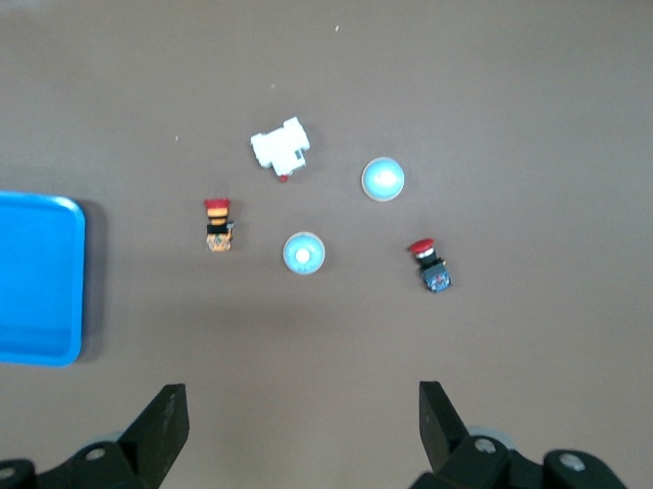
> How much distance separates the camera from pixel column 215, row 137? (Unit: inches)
Approximately 23.8 inches
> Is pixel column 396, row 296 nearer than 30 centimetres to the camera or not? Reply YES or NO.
NO
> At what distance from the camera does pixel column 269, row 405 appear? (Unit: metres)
Approximately 0.644 metres
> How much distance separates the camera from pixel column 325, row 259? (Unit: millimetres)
Approximately 621 millimetres
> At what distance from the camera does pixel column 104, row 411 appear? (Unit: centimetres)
Approximately 64.7 centimetres
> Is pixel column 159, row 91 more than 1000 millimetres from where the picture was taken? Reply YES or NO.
NO
